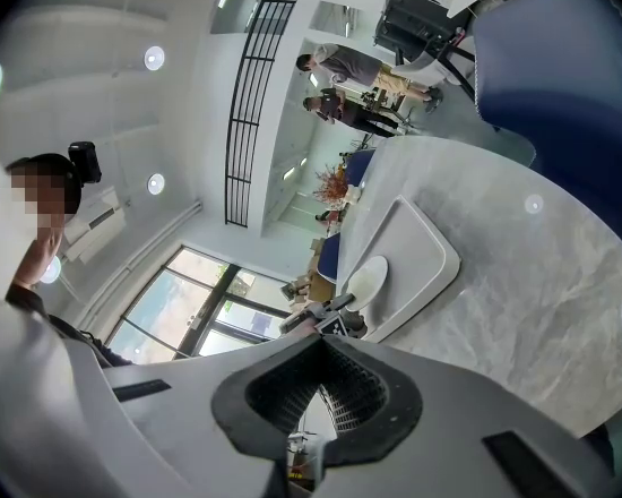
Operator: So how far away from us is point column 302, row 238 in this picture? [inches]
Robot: 219.3 in
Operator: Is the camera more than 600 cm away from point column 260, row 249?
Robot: no
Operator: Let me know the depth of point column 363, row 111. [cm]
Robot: 203.4 cm
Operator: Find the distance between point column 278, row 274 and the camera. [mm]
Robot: 4371 mm
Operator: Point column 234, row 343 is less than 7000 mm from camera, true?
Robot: yes
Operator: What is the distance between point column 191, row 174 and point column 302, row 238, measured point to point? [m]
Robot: 3.819 m
